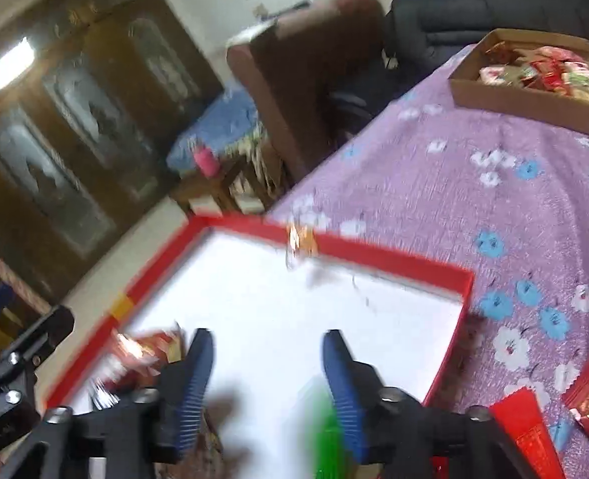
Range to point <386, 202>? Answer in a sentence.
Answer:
It's 0.25 metres away.
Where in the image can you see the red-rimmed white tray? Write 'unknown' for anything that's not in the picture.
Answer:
<381, 258>
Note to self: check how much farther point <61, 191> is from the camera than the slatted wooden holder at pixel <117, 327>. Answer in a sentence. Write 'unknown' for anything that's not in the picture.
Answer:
unknown
